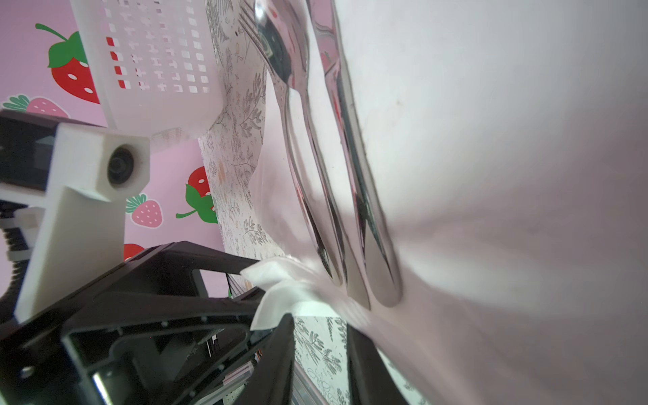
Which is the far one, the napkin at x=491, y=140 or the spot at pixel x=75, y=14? the spot at pixel x=75, y=14
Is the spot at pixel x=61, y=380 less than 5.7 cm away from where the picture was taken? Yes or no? no
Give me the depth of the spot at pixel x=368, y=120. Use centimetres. 8.7 cm
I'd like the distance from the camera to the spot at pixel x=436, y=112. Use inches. 2.5 in
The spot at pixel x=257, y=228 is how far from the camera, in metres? 0.277 m
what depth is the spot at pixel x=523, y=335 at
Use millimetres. 59 mm
